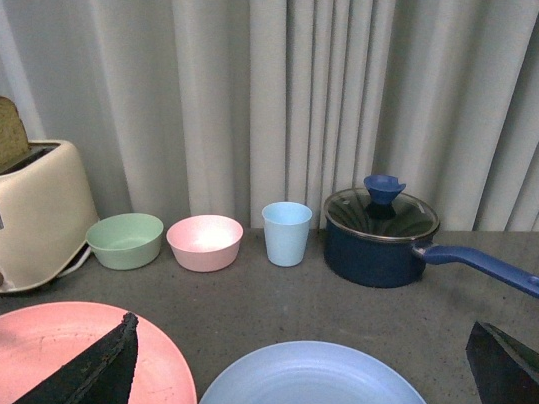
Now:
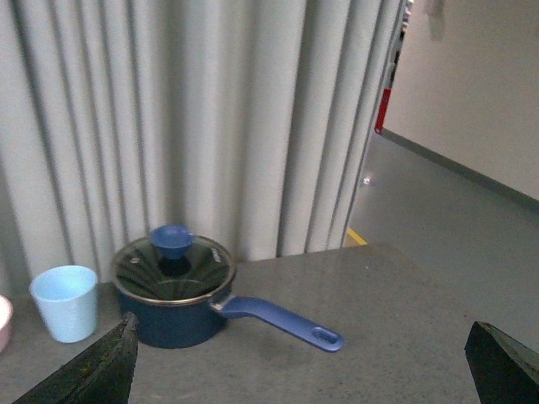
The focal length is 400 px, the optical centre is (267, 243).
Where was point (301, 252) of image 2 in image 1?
[501, 230]
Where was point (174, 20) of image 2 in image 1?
out of view
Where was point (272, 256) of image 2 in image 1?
[469, 229]
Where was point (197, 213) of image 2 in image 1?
[400, 174]
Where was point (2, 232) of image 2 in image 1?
[238, 173]
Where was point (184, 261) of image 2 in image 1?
[390, 208]
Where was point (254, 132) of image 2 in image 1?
[472, 96]
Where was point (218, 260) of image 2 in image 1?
[423, 212]
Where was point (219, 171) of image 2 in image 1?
[430, 133]
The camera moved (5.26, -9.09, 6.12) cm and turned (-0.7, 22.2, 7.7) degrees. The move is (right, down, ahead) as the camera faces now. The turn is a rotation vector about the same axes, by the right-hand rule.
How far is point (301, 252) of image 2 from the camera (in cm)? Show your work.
Same point in image 1: (501, 230)
Lens distortion: small
Without the rotation = (501, 230) rotated by (0.7, -22.2, -7.7) degrees = (321, 209)
Parallax in y = 209 − 252 = -43 px
Pixels from centre = 209 − 243 = -34 px
Depth = (focal length × move down − pixels from centre × move ahead) / parallax = (400 × (-9.09) − (-34) × 6.12) / (-43) = (-3636 − (-208.08)) / (-43) = -3427.92 / (-43) = 79.7 cm
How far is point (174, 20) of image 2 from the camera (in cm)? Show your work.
Same point in image 1: out of view, so can't triangulate
Estimated depth ≈ 51.5 cm
